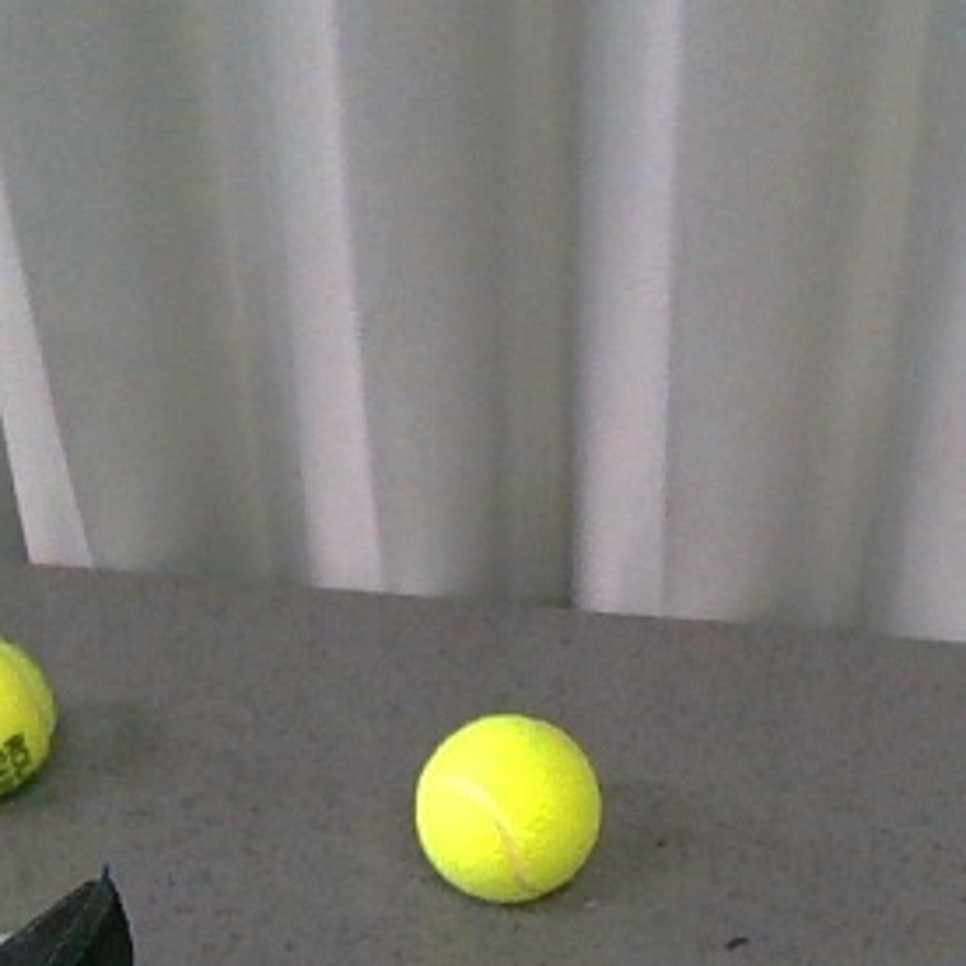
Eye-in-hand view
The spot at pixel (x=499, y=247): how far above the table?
The spot at pixel (x=499, y=247) is 18.2 cm above the table.
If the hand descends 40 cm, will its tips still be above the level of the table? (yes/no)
no
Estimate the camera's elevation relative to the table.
The lens's height over the table is 35.5 cm.
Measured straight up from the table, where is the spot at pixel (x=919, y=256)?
Measured up from the table, the spot at pixel (x=919, y=256) is at 19.0 cm.
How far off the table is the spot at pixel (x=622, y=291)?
Relative to the table, the height of the spot at pixel (x=622, y=291) is 17.2 cm.
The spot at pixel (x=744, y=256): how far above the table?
Measured up from the table, the spot at pixel (x=744, y=256) is at 19.0 cm.
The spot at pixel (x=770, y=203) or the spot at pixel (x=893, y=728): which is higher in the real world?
Of the spot at pixel (x=770, y=203) and the spot at pixel (x=893, y=728), the spot at pixel (x=770, y=203) is higher.
